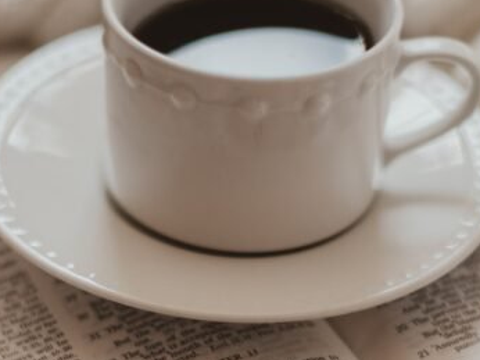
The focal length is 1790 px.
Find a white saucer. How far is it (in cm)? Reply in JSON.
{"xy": [204, 284], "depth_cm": 50.6}
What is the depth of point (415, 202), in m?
0.539
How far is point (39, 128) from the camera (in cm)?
55.9
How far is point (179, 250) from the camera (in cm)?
51.8
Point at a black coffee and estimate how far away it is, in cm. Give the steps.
Location: (255, 34)
Edges: (136, 31), (372, 39)
Span in the image = sqrt((372 - 136)^2 + (39 - 31)^2) = 236 px
Real span ≈ 7.1 cm
Depth = focal length * real span / span in the image = 1790 * 7.1 / 236 = 53.9 cm
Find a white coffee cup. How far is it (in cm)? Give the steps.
Location: (251, 123)
Edges: (108, 117), (479, 71)
Span in the image = sqrt((479 - 108)^2 + (117 - 71)^2) = 374 px
Real span ≈ 10.6 cm
Depth = focal length * real span / span in the image = 1790 * 10.6 / 374 = 50.7 cm
